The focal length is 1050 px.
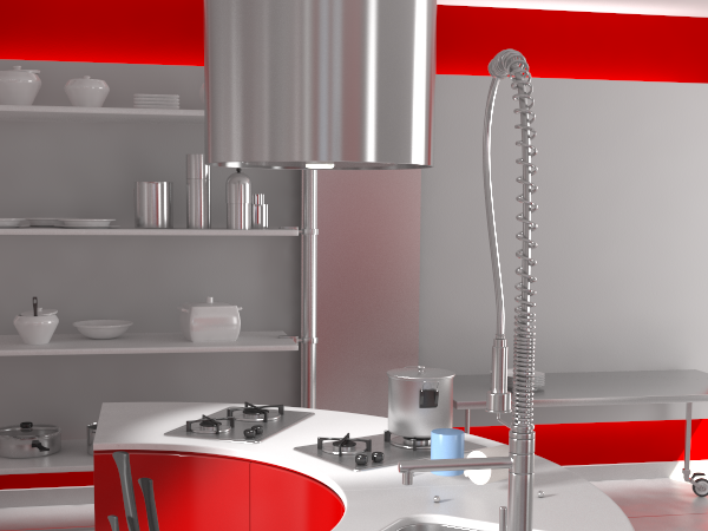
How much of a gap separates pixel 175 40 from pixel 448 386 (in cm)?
311

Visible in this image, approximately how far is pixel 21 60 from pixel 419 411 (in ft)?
9.94

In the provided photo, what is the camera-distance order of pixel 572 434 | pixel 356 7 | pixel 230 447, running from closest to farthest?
pixel 356 7
pixel 230 447
pixel 572 434

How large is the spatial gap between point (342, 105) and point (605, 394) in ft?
8.72

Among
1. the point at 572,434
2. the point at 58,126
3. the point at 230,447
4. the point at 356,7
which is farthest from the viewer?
the point at 572,434

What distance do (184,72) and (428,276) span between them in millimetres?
1569

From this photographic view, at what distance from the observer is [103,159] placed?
500 cm

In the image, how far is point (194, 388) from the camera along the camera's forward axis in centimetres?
514

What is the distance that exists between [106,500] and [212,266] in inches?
91.4

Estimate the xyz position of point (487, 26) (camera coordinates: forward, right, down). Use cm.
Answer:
(563, 71, -127)

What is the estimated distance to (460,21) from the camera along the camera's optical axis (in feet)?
18.4

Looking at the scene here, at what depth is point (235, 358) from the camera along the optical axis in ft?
17.0

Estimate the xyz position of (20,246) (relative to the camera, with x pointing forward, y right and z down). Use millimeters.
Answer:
(4947, -1571, -91)

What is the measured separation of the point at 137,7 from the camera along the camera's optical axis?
5.28m

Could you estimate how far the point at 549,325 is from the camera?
548 centimetres

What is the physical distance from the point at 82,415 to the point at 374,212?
1734mm

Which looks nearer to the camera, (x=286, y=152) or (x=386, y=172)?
(x=286, y=152)

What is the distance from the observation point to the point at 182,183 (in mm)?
5074

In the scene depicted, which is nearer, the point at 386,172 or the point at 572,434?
the point at 386,172

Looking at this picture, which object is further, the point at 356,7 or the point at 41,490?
the point at 41,490

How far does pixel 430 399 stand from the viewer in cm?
279

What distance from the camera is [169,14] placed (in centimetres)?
531

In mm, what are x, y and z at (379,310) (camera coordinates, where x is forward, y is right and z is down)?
(5223, 127, 228)
